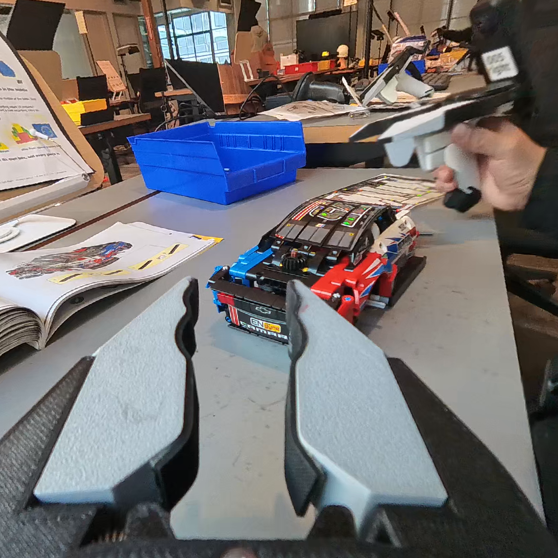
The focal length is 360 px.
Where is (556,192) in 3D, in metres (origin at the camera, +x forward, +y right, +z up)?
(0.416, 0.280, 0.085)

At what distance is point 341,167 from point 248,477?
773mm

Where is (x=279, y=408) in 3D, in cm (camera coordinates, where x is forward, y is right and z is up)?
(22.7, -0.1, -8.4)

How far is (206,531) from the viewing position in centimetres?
15.9

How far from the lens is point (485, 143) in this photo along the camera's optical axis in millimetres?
424

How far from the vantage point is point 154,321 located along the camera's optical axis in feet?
0.334

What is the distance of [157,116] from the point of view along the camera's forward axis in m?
4.965

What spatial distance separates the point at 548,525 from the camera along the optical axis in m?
0.170

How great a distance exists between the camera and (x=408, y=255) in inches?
15.04

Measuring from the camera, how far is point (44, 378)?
0.847 ft

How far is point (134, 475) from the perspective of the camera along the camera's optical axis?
0.060 meters

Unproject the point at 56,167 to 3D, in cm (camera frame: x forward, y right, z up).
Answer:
(53.5, -33.7, 16.5)

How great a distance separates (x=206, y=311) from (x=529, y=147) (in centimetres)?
37.3

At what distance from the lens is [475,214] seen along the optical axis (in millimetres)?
513
